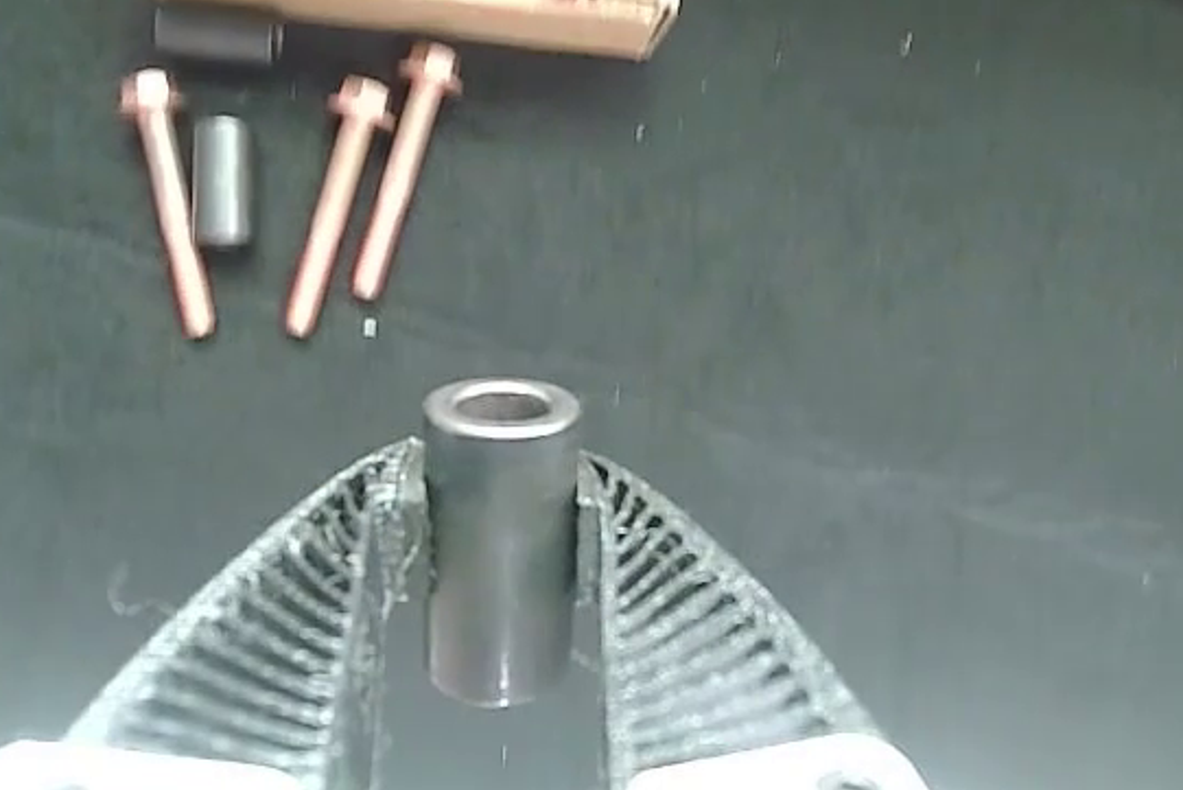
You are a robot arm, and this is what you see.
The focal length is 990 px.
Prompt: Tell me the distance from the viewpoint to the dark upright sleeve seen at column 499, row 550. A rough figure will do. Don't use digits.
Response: five inches

